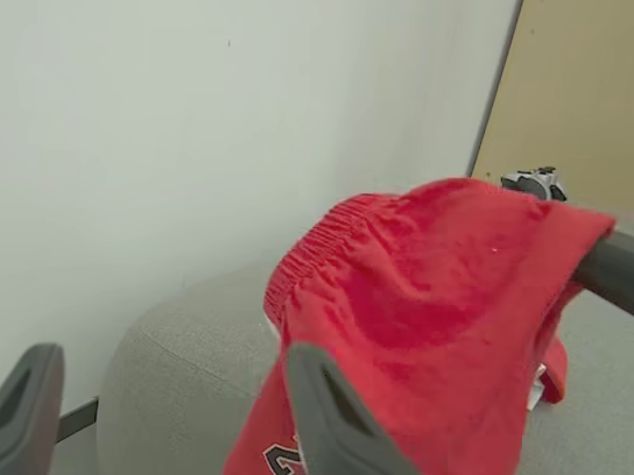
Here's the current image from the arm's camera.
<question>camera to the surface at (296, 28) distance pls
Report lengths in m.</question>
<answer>1.097 metres</answer>
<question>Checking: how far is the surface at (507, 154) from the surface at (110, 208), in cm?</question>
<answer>167.3 centimetres</answer>
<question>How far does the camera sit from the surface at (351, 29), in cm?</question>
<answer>125.9 centimetres</answer>
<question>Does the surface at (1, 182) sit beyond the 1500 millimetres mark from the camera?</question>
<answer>no</answer>
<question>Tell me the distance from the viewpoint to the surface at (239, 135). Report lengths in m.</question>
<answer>1.047 metres</answer>
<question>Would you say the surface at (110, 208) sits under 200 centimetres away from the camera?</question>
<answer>yes</answer>
